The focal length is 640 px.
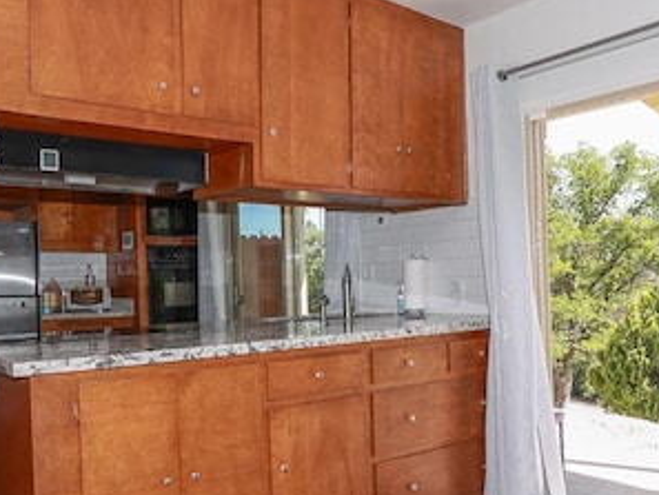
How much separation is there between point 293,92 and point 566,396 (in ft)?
13.8

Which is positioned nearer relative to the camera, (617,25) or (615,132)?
(617,25)

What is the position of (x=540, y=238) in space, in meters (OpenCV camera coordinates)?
(1.05, -0.03, 3.43)

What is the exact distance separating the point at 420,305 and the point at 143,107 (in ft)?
6.35

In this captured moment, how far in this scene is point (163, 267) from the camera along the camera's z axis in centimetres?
461

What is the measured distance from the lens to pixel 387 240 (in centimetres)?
395

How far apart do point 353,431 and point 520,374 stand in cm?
96

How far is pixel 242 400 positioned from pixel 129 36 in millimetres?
1358

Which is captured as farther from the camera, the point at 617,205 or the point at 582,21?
the point at 617,205

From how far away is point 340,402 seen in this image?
8.48 ft

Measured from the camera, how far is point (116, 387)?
194 centimetres

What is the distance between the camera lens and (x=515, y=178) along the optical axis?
10.6ft

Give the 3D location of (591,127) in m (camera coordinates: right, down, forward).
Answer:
(2.09, -0.94, 5.61)

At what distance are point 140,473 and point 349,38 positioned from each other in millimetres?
2119

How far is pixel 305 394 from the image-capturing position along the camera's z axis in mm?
2453

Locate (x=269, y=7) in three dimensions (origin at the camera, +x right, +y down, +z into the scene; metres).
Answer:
(-0.26, -0.98, 2.73)

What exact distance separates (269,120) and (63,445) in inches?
59.9

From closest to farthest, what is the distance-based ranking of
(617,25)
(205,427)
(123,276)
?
(205,427) < (617,25) < (123,276)

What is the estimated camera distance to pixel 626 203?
573cm

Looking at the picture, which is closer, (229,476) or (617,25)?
(229,476)

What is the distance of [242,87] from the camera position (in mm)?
2605

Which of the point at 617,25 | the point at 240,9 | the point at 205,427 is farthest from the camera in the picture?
the point at 617,25

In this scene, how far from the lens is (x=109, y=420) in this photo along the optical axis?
192cm
